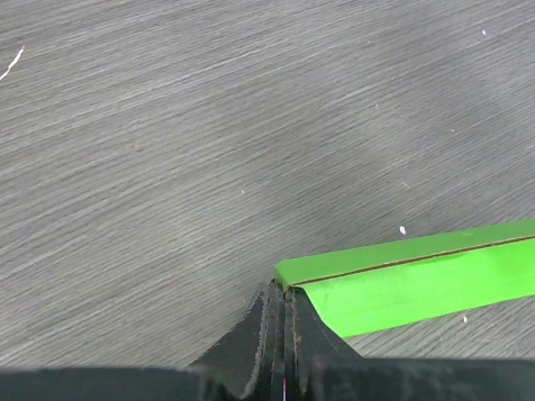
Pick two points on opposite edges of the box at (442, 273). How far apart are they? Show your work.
Physical size: about 3.2 cm
Edges: (436, 233), (450, 314)
Size in the image = sqrt((450 - 436)^2 + (314 - 233)^2) = 82 px
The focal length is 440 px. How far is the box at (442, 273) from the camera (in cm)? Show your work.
Distance = focal length * physical size / size in the image = 440 * 3.2 / 82 = 17.2 cm
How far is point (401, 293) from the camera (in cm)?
16.2
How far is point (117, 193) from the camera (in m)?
0.23
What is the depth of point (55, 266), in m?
0.22
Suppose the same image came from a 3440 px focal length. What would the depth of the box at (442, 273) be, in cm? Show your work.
Distance = focal length * physical size / size in the image = 3440 * 3.2 / 82 = 134.2 cm
